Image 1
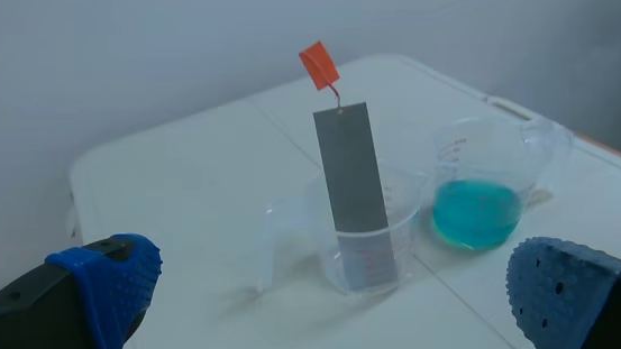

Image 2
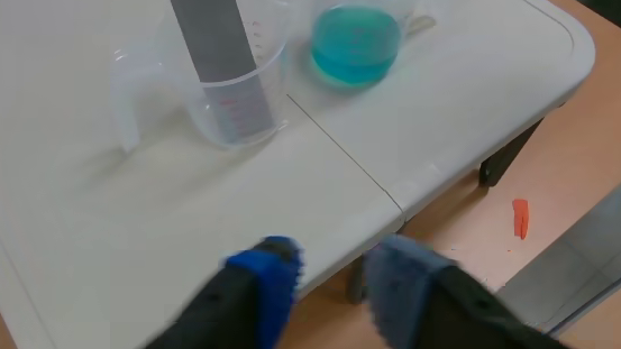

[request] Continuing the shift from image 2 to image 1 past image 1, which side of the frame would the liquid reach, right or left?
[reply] Right
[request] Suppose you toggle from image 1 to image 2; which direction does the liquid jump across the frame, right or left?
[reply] Left
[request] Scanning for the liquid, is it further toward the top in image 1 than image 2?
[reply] No
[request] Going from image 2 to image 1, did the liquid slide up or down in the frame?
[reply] Down
